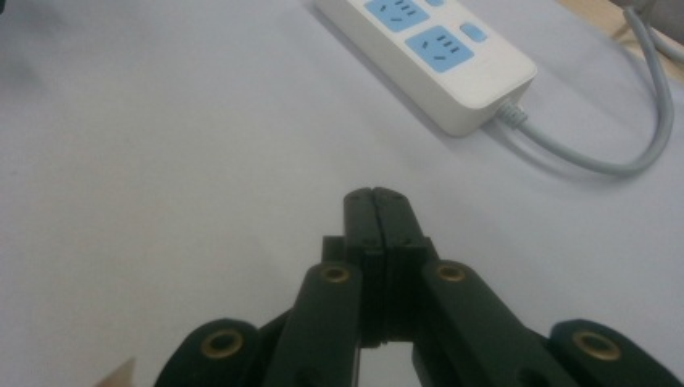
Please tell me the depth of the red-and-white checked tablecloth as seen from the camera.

not in this picture

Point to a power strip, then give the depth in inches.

(431, 52), 8.7 in

